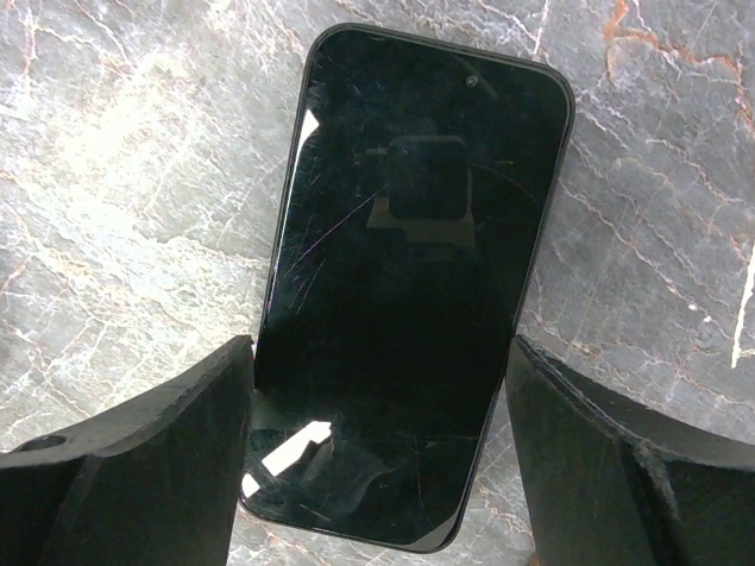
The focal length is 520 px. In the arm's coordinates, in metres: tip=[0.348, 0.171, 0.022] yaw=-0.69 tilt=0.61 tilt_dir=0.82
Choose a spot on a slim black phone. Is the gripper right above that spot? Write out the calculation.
Slim black phone: pixel (433, 121)
Going straight down, the gripper lands at: (382, 344)
Gap right in the picture ~ 0.014 m
Gap up in the picture ~ 0.062 m
Picture right, in the arm's axes = (cos(yaw), sin(yaw)) = (cos(-0.69), sin(-0.69)) = (0.771, -0.637)
Picture up, in the arm's axes = (-sin(yaw), cos(yaw)) = (0.637, 0.771)
Move = gap right * picture right + gap up * picture up = 0.014 * (0.771, -0.637) + 0.062 * (0.637, 0.771) = (0.050, 0.039) m
New position = tip + move = (0.348, 0.171) + (0.050, 0.039) = (0.398, 0.210) m
Distance to move = sqrt(0.050**2 + 0.039**2) = 0.063 m
Lined up (within 0.02 m)? 0.063 >= 0.02, so no
